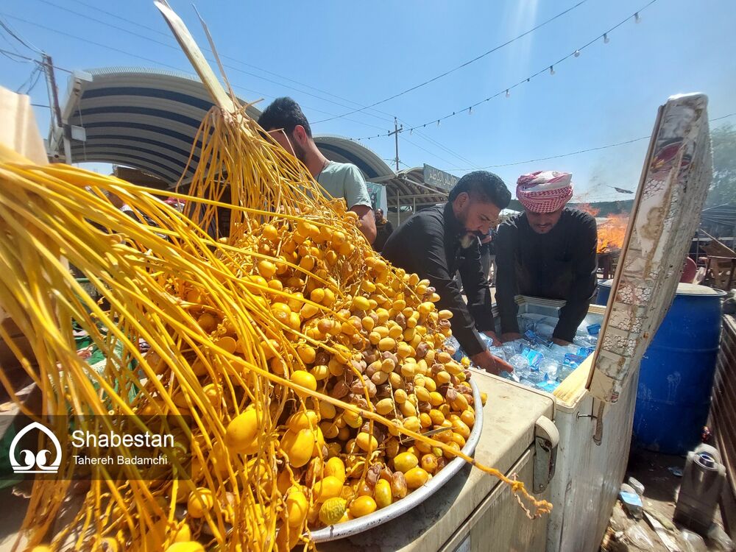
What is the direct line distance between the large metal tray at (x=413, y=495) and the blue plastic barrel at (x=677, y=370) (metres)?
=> 1.730
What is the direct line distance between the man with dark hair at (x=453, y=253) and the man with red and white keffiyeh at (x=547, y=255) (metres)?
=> 0.665
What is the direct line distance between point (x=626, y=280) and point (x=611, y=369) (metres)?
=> 0.213
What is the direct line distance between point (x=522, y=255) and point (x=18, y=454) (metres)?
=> 1.986
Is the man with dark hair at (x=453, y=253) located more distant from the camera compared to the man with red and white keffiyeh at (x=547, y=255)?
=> No.
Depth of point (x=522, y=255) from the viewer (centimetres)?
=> 196.2
